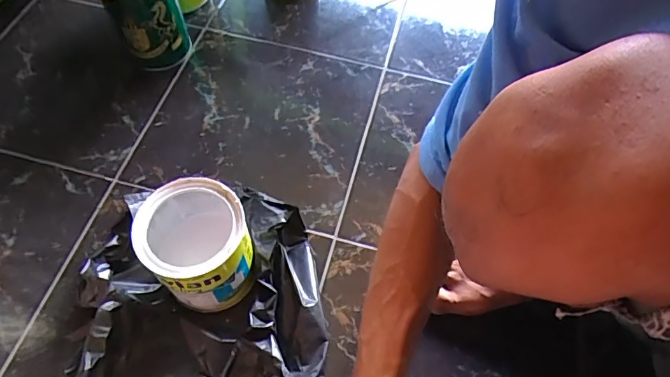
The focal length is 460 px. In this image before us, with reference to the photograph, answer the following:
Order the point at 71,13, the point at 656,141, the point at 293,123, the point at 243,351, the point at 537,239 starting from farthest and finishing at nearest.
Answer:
the point at 71,13, the point at 293,123, the point at 243,351, the point at 537,239, the point at 656,141

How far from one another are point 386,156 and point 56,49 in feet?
1.893

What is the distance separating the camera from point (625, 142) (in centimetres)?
15.0

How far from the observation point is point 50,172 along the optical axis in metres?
0.620

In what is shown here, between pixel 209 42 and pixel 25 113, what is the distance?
0.288 meters

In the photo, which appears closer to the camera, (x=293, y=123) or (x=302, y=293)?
(x=302, y=293)

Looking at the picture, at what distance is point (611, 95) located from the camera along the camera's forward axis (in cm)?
15.8

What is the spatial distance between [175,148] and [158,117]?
2.51 inches

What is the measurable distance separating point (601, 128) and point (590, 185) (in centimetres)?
2.0

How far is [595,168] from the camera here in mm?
152

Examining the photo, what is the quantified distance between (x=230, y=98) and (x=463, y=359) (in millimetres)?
467

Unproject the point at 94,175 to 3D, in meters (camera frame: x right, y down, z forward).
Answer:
(-0.320, -0.017, 0.617)

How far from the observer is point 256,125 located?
0.665 m

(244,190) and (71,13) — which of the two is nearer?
(244,190)

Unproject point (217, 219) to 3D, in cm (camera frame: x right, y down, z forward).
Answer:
(-14.2, 3.7, 55.8)

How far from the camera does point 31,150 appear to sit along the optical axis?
63.5 centimetres

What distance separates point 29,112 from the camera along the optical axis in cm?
66.6

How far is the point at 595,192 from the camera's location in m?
0.151

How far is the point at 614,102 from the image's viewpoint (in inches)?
6.16

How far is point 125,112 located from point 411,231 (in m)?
0.496

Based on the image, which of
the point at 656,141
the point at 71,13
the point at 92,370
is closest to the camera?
the point at 656,141

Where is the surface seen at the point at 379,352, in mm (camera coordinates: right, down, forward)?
(34, 127, 358)
